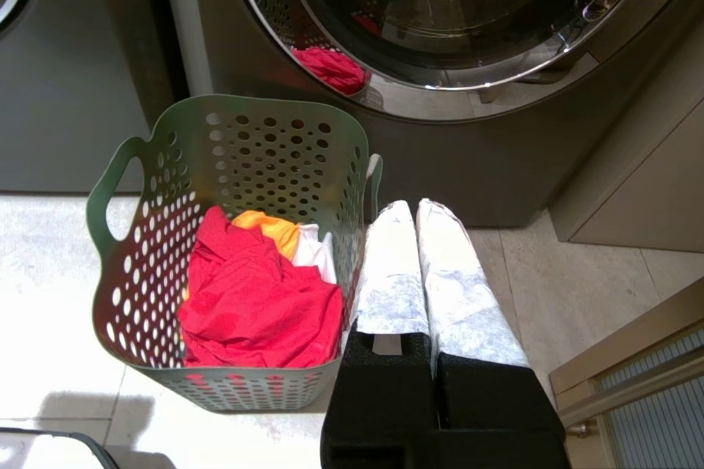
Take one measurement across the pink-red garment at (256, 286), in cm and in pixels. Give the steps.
Real size ~ 22.9 cm
Edges: (188, 286), (339, 288)
Size in the image = sqrt((339 - 188)**2 + (288 - 286)**2) = 151 px
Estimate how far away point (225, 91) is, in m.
0.637
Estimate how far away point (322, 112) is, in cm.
63.8
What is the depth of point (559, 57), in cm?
58.0
